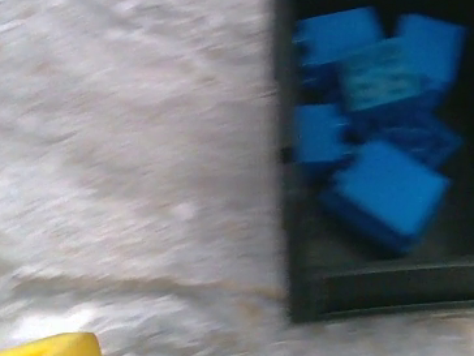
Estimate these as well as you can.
Operator: Could a parallel gripper set to 0.08 metres close around the small blue brick at [387, 197]? Reply YES or NO.
Robot: YES
